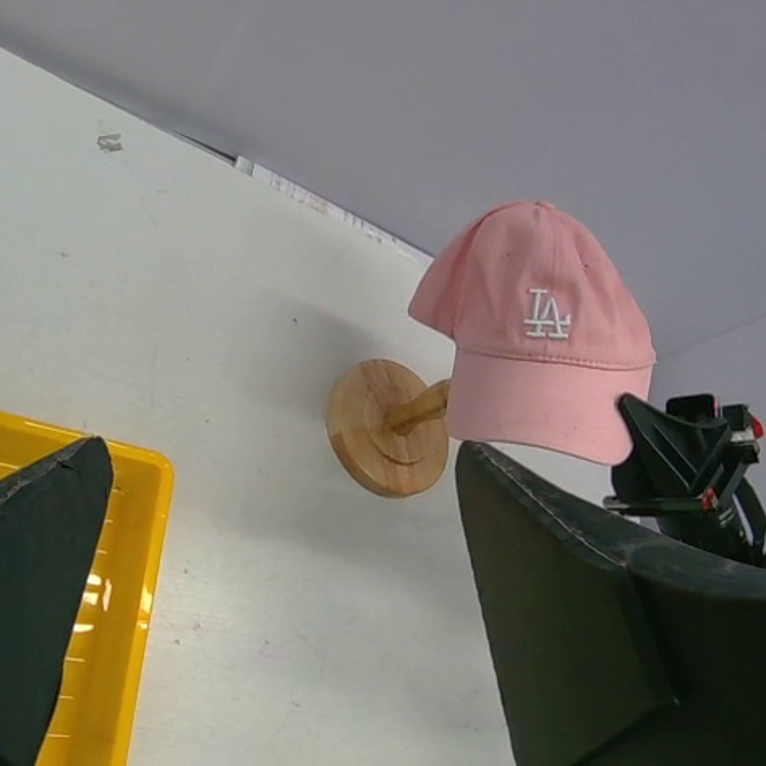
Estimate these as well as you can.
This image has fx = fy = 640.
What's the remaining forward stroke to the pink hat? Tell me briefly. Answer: About 250 mm along the axis.
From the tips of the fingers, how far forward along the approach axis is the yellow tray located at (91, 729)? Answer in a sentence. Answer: I'd say 7 mm.
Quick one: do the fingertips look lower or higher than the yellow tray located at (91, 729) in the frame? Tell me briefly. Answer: The fingertips are higher in the frame.
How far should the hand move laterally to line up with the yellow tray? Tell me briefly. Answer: Close to 140 mm left.
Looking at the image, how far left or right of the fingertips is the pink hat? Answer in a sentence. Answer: It comes to 181 mm right.
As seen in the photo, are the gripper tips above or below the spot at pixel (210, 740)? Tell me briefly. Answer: The gripper tips appear above the spot at pixel (210, 740) in the photo.
